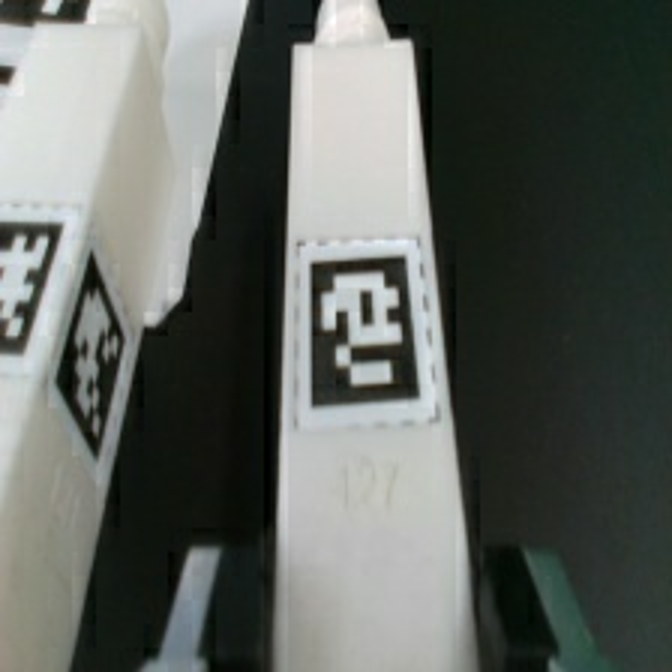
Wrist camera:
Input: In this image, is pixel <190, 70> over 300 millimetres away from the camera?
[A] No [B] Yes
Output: A
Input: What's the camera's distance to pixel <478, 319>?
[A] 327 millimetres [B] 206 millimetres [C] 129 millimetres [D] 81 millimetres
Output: C
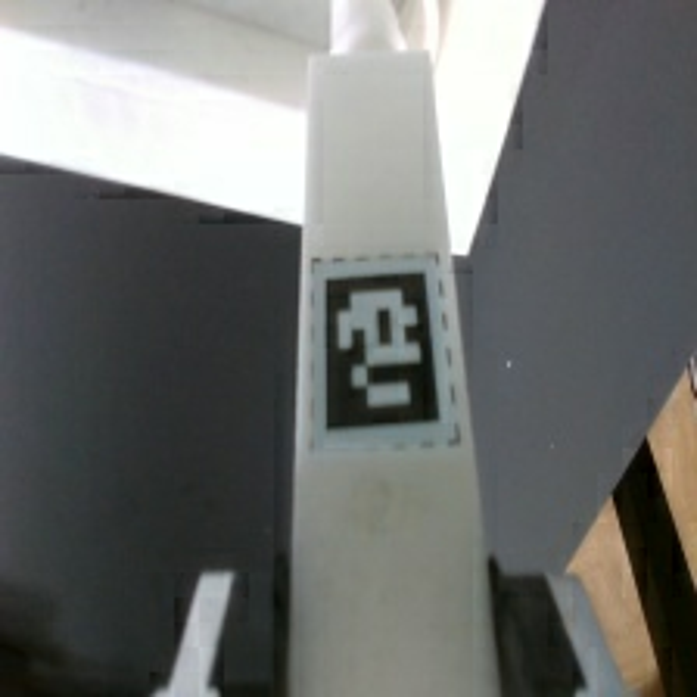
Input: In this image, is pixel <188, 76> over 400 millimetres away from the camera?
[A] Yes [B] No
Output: B
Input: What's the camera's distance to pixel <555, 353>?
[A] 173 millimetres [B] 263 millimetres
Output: B
